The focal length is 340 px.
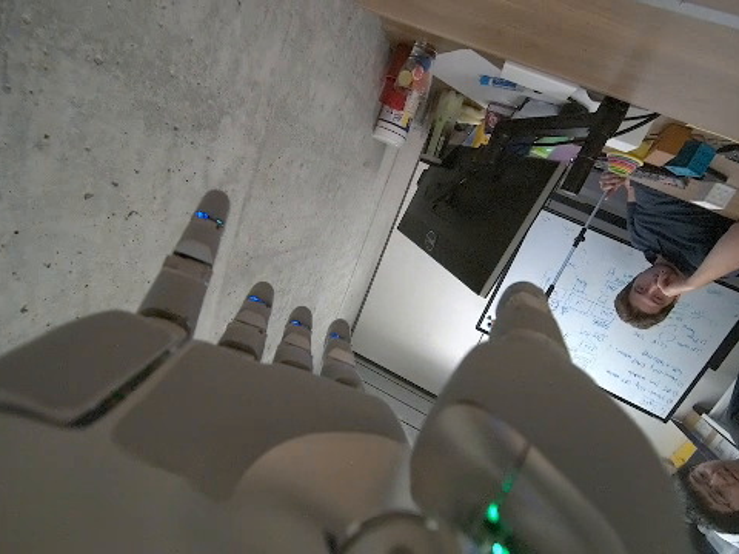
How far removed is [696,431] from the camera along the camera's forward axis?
208.6 cm

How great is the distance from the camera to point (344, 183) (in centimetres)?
106.1

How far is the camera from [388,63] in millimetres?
1014

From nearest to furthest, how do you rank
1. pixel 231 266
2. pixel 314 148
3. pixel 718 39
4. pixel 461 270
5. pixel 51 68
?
pixel 51 68 → pixel 718 39 → pixel 231 266 → pixel 314 148 → pixel 461 270

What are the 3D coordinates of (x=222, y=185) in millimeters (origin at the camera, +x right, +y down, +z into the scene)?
(-227, -130, 521)

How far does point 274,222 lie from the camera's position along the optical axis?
72.6 cm

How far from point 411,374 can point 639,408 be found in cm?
139.0

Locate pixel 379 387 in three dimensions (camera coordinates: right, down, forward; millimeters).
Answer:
(68, 737, 2450)

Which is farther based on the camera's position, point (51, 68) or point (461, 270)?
point (461, 270)

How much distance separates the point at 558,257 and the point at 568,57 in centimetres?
170.7

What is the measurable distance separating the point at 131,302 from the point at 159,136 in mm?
202

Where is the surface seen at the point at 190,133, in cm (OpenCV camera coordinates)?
(-22.6, -16.7, 42.5)

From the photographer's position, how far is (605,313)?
201.5 cm

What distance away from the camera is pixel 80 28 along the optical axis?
27.6 centimetres

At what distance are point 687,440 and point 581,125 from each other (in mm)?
2489

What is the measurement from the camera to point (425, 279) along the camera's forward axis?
2510 millimetres

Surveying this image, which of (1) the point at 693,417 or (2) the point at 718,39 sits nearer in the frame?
(2) the point at 718,39

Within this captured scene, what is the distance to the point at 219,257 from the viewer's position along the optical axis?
58.6cm

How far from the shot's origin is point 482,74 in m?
0.88

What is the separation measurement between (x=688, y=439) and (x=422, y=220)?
2143 millimetres

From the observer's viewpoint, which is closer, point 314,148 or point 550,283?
point 314,148

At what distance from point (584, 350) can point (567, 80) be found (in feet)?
6.16

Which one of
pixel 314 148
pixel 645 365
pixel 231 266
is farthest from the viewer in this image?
pixel 645 365
